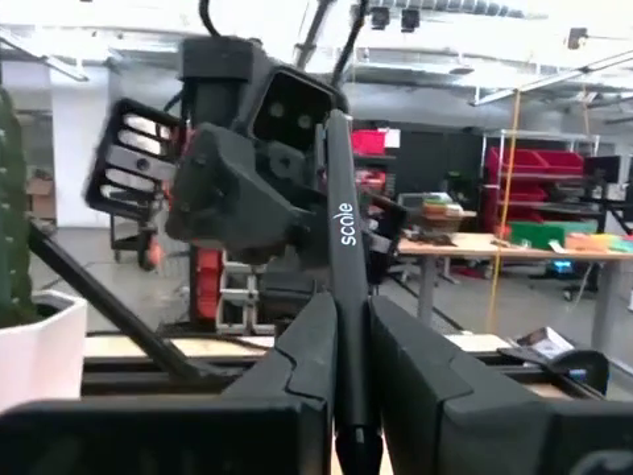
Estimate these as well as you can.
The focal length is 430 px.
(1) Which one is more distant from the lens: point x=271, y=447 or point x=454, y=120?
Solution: point x=454, y=120
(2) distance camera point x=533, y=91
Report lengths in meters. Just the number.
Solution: 4.93
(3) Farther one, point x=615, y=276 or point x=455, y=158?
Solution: point x=455, y=158
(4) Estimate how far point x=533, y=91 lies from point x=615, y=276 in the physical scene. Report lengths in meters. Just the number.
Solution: 3.10
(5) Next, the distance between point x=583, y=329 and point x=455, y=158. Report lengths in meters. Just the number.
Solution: 2.28
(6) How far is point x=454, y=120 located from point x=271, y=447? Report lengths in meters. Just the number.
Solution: 5.39
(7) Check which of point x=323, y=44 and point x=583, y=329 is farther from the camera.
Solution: point x=323, y=44
